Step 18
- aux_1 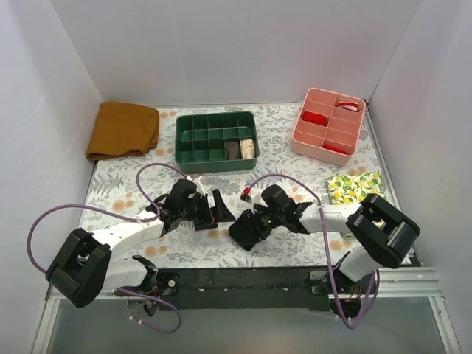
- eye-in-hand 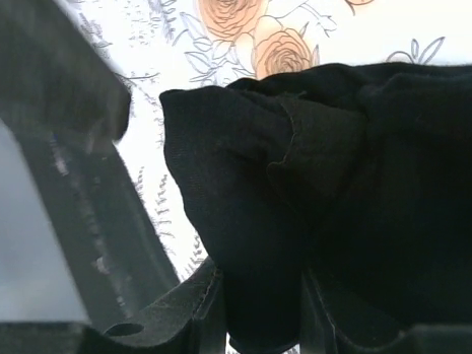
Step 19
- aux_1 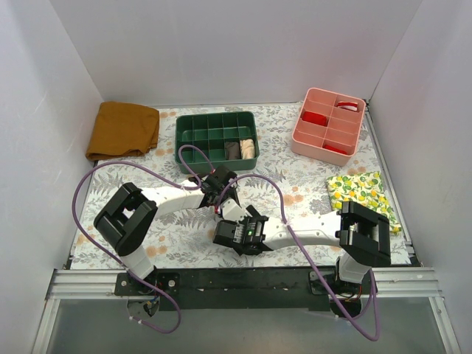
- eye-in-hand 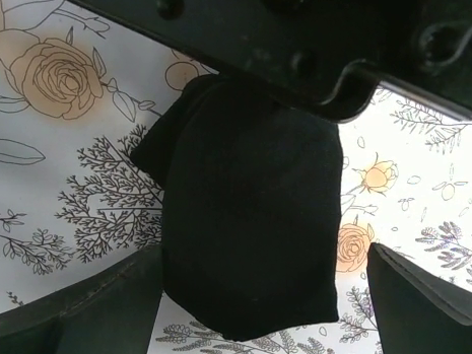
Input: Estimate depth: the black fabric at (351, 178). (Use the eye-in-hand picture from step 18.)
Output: ~10.6cm
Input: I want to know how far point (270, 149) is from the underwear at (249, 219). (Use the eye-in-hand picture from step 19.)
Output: ~2.4cm
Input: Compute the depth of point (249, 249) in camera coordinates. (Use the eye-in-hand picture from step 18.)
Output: ~10.7cm
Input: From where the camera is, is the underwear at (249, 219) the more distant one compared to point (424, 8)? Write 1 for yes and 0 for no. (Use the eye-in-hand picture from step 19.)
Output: 1
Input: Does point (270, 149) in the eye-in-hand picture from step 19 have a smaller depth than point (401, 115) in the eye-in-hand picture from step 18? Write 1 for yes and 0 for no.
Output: 0
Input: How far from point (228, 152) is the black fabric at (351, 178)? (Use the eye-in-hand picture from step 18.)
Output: ~3.4cm
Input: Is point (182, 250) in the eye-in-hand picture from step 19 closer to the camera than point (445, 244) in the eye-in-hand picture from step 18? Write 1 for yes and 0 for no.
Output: 0
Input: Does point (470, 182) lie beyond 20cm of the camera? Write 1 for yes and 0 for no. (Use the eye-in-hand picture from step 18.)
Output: 0
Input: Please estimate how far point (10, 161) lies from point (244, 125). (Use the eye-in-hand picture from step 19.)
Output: ~8.6cm
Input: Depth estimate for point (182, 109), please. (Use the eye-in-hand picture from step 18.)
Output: ~10.1cm
